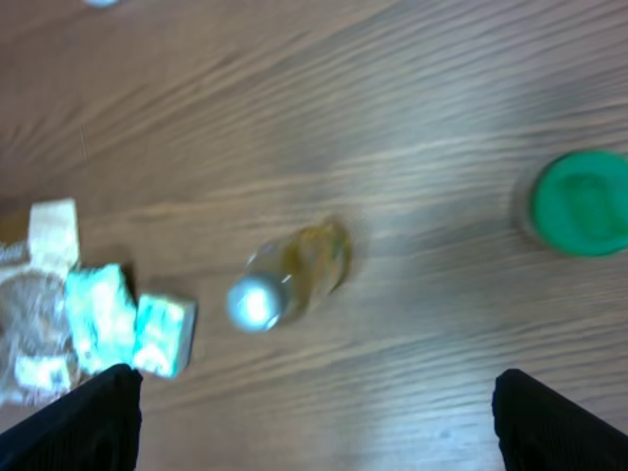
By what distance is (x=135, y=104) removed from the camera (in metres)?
0.428

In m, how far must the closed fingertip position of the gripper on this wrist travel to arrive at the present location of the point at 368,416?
0.333

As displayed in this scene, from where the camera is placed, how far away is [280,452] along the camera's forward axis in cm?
42.7

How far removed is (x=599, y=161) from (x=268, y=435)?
0.375m

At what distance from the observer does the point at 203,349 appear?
1.439 ft

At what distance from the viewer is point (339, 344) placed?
395 millimetres

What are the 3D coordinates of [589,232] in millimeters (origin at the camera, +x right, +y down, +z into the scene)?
(167, -2, 250)

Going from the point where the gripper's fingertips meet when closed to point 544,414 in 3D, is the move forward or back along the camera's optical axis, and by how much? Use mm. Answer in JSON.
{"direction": "back", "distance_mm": 22}

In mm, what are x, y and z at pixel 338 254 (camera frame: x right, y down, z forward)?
(20, 15, 342)

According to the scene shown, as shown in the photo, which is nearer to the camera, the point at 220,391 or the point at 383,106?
the point at 383,106

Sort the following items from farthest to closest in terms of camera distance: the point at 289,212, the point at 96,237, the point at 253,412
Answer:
1. the point at 96,237
2. the point at 253,412
3. the point at 289,212

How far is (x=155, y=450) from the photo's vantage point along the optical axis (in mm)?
473

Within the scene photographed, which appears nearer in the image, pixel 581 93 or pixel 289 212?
pixel 581 93

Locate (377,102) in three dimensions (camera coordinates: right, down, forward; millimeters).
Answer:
(54, -113, 360)

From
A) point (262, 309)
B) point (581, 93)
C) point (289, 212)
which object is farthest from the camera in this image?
point (289, 212)

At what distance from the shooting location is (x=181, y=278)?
1.431 ft

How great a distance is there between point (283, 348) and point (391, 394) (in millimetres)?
110

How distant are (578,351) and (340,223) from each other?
0.223 metres

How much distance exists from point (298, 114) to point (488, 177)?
0.565 ft

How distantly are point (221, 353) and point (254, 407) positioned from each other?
6.3cm

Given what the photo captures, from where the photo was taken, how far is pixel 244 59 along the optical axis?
1.279ft

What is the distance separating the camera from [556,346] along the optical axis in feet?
1.116

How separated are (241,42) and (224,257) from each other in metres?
0.201

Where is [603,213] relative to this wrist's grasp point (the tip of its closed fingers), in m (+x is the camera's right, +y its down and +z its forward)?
(0.170, -0.047, 0.151)

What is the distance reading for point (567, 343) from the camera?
0.337m

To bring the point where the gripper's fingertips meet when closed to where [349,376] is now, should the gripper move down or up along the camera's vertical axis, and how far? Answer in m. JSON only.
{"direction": "down", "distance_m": 0.097}

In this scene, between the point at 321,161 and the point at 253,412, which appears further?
the point at 253,412
